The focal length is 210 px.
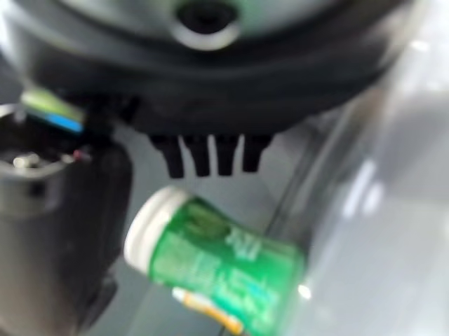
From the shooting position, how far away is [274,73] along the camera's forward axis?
4.8cm

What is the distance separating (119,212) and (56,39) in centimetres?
5.4

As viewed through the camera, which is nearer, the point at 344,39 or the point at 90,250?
the point at 344,39

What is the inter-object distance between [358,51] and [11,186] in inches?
3.41

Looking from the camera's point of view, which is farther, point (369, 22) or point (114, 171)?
point (114, 171)

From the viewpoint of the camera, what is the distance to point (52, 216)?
0.054 metres

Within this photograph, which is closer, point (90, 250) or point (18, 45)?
point (18, 45)

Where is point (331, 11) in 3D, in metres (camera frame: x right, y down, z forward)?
(0.020, -0.031, 0.040)

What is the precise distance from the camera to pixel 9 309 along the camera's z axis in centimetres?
6.1

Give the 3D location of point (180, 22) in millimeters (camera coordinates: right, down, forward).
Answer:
(-8, -29, 40)

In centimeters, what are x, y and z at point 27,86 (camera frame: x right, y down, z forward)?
(-4.8, -2.2, 5.1)

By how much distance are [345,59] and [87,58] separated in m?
0.055

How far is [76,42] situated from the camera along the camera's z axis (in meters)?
0.041

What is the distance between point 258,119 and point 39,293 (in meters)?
0.081

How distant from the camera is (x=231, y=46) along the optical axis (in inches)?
1.71

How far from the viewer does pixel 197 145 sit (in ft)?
0.336

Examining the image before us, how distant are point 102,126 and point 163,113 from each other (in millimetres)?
18

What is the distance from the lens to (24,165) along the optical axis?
0.054 m

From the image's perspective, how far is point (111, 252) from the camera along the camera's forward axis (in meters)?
0.079

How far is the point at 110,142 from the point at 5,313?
60mm

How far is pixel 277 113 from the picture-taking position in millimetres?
62
